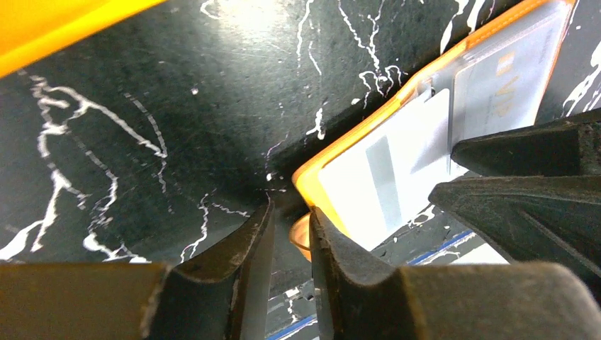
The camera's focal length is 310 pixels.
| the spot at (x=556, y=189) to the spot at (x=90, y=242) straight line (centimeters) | 17.7 |
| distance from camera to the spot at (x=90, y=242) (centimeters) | 11.8 |
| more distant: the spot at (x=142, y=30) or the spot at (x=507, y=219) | spot at (x=507, y=219) |
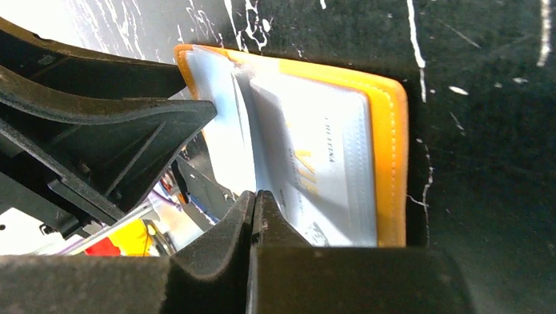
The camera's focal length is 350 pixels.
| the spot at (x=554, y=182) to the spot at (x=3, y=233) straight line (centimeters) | 45.3 |
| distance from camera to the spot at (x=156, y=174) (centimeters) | 19.2 |
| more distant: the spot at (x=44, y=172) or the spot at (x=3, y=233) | spot at (x=3, y=233) |
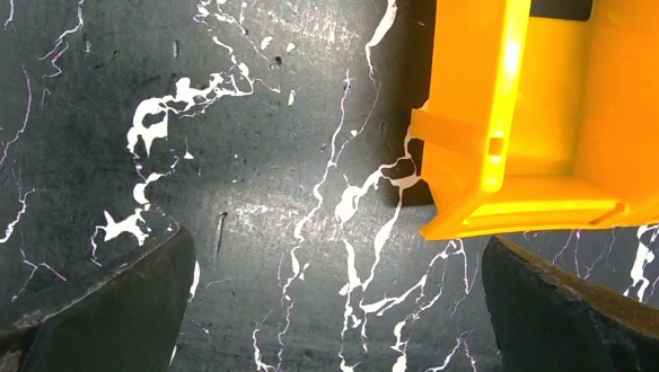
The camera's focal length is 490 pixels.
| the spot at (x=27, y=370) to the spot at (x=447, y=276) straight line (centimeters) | 24.6 |
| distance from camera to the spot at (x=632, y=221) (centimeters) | 25.6 |
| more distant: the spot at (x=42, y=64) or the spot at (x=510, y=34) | spot at (x=42, y=64) |
